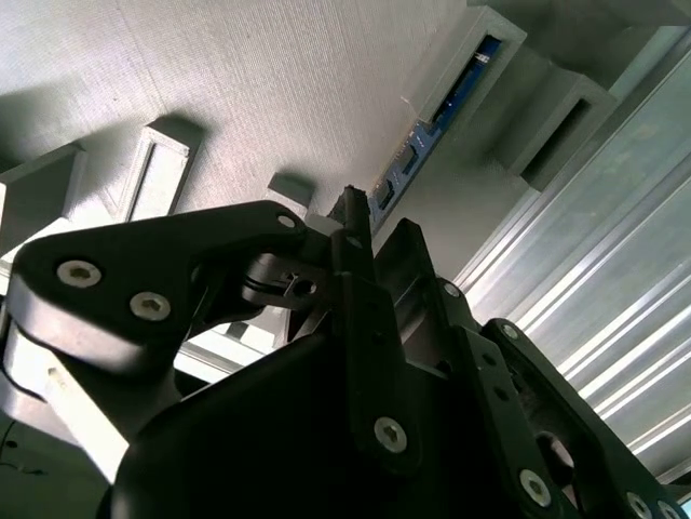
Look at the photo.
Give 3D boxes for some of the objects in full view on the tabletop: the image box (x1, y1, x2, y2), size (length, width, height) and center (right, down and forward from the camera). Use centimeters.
- gray rectangular block: [493, 66, 615, 190], [3.4, 1.6, 2.6], [6.7, -4.6, 14.3] cm
- gray rectangular block: [403, 6, 527, 124], [3.5, 1.7, 2.4], [3.5, -6.1, 13.5] cm

